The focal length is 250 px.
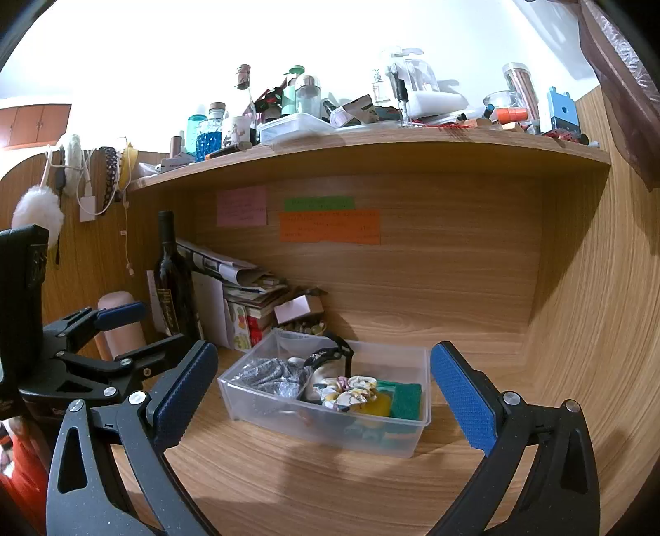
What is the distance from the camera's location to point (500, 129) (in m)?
0.17

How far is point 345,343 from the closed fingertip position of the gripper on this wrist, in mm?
278

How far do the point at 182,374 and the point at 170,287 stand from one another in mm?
371

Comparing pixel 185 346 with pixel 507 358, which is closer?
pixel 185 346

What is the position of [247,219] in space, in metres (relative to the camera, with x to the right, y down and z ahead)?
(-0.174, -0.123, 0.550)

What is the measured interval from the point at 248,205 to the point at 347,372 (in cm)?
40.4

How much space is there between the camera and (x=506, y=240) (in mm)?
370

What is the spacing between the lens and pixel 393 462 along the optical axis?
23.5 centimetres

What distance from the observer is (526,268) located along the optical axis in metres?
0.36

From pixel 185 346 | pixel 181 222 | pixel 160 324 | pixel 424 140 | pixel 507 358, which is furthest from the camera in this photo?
pixel 181 222

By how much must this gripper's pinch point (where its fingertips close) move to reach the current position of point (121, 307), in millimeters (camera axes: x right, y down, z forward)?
(-188, -5, 50)

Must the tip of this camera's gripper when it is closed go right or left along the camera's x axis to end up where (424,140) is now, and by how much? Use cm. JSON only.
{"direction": "right", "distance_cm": 9.3}

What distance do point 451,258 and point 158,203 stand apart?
0.63m

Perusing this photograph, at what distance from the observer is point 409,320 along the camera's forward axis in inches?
18.69

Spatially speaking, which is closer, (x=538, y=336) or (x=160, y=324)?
(x=538, y=336)

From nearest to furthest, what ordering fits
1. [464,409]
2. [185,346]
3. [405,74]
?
[464,409], [185,346], [405,74]

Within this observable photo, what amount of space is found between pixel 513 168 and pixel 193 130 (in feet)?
1.85

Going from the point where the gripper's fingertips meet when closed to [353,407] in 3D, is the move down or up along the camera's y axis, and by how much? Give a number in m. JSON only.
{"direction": "down", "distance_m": 0.107}

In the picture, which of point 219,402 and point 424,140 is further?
point 219,402

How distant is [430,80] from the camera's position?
31.6cm

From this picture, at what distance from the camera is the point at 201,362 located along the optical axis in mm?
86

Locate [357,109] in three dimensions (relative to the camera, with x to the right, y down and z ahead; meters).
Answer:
(0.032, -0.157, 0.207)

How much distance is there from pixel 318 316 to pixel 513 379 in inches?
15.98

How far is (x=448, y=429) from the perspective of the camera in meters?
0.27

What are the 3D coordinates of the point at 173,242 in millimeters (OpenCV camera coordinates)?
(-261, -54, 386)

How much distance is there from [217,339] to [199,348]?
1.513 ft

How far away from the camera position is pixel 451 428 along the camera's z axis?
0.892 ft
